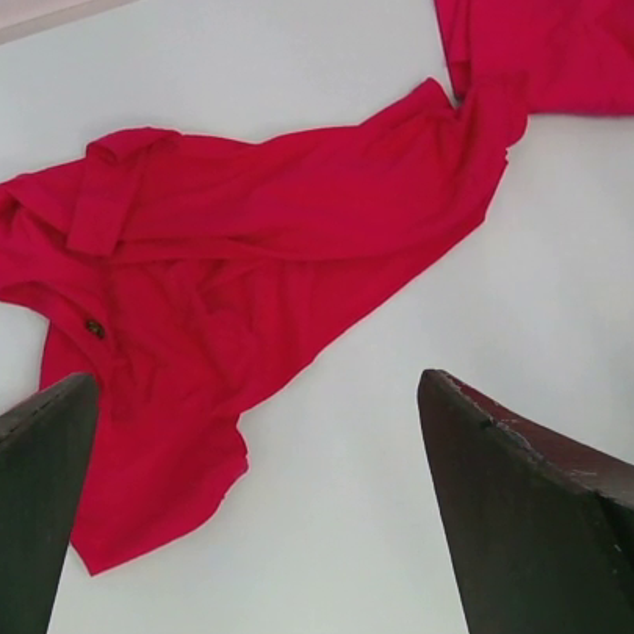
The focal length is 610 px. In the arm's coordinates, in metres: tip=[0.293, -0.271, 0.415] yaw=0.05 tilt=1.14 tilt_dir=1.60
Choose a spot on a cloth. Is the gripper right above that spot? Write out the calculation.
Cloth: at (193, 266)
Where the gripper would land: (242, 448)
Offset right in the image: about -0.045 m
Offset up in the image: about 0.165 m
Image right, in the arm's axes = (cos(yaw), sin(yaw)) = (cos(0.05), sin(0.05)) = (0.999, 0.050)
Image up, in the arm's axes = (-sin(yaw), cos(yaw)) = (-0.050, 0.999)
Move = offset right * image right + offset up * image up = -0.045 * (0.999, 0.050) + 0.165 * (-0.050, 0.999) = (-0.053, 0.163) m
New position = tip + move = (0.293, -0.271) + (-0.053, 0.163) = (0.240, -0.108) m
Distance to move = sqrt((-0.053)^2 + 0.163^2) = 0.171 m
Lined up (within 0.02 m)? 0.171 >= 0.02, so no
